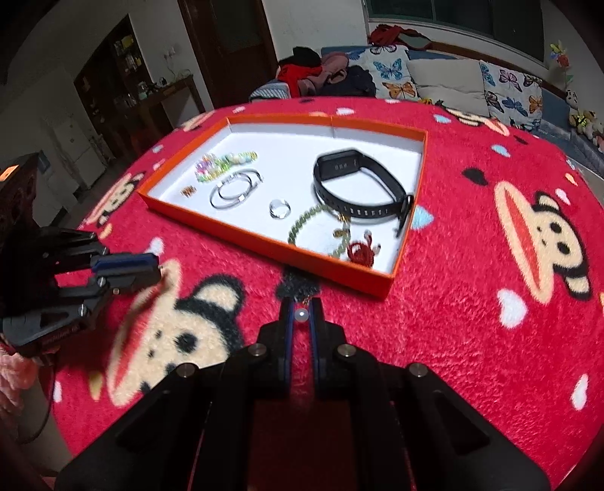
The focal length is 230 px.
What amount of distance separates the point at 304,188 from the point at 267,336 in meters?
0.15

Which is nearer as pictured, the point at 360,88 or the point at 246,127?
the point at 246,127

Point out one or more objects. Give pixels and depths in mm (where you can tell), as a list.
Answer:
- green bead bracelet (310, 223)
- black wristband (358, 189): 203 mm
- red charm (360, 253): 149 mm
- silver ring (280, 208)
- red monkey-print blanket (491, 264): 137 mm
- pastel bead bracelet (222, 164)

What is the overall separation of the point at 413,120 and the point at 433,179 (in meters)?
0.15

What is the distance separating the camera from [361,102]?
35.8cm

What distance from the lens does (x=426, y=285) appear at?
0.14 m

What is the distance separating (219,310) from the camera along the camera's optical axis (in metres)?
0.15

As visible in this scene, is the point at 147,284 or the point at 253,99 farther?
the point at 253,99

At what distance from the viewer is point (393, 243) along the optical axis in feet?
0.53

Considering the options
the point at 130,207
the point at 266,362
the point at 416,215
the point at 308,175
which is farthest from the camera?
the point at 130,207

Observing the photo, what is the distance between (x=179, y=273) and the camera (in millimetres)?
181

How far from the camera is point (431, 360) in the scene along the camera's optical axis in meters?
0.11

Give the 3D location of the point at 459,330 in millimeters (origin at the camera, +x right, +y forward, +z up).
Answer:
(100, 117, -54)

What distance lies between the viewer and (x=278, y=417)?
10.3 cm

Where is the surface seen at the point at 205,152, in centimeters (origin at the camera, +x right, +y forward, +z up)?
(-14.9, 31.2, 14.3)

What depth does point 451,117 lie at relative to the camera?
0.29m

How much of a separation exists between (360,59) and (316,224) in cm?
165.0

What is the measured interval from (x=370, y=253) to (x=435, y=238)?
0.06m
